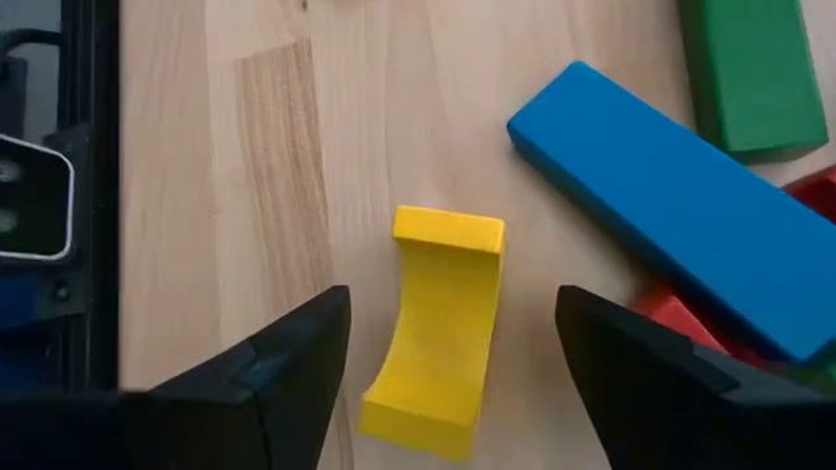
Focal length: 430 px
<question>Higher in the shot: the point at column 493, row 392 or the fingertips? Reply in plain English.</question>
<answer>The fingertips are higher in the shot.</answer>
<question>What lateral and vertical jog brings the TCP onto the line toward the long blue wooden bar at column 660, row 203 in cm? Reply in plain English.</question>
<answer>5.1 centimeters to the right and 2.6 centimeters up should do it.</answer>
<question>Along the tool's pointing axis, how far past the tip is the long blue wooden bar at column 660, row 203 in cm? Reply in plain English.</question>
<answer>Around 0.6 centimeters to go.</answer>
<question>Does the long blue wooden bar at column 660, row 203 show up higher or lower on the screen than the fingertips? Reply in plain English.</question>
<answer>In the photo, the long blue wooden bar at column 660, row 203 appears higher than the fingertips.</answer>
